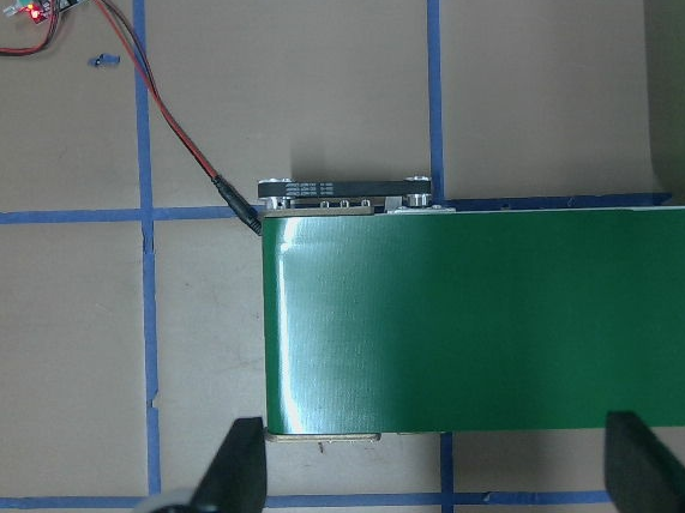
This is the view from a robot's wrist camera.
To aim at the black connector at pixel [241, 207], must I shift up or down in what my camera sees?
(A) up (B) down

(A)

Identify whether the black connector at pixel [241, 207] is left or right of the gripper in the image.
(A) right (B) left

(B)

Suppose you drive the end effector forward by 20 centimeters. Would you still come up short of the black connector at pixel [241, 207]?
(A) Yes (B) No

(A)

